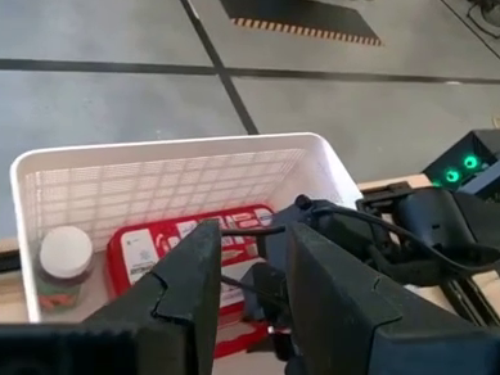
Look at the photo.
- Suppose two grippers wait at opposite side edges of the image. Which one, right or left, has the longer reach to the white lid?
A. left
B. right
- B. right
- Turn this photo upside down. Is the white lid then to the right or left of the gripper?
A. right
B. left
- A. right
